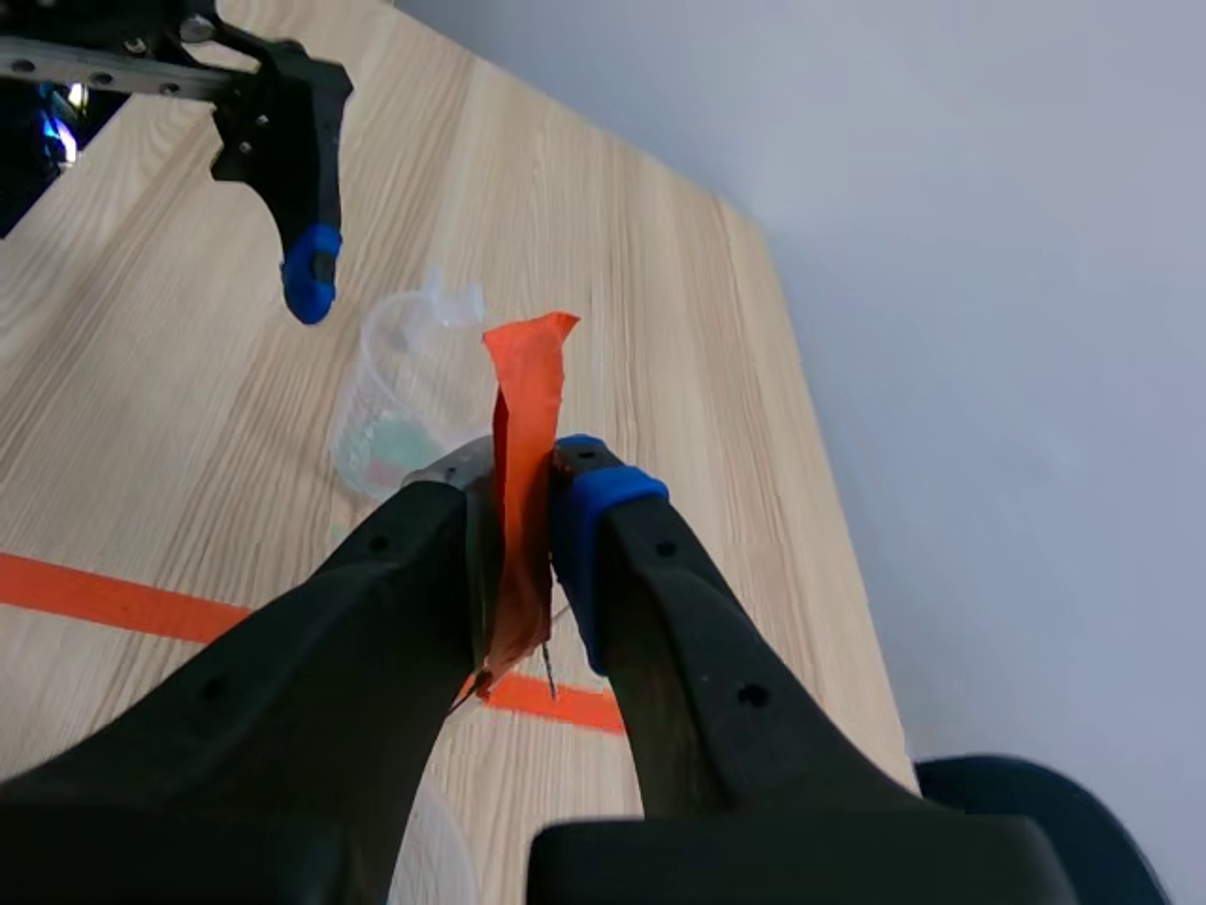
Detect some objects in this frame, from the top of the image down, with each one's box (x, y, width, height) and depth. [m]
clear plastic cup: [328, 272, 168, 230]; 0.456 m
black chair: [916, 756, 254, 149]; 0.466 m

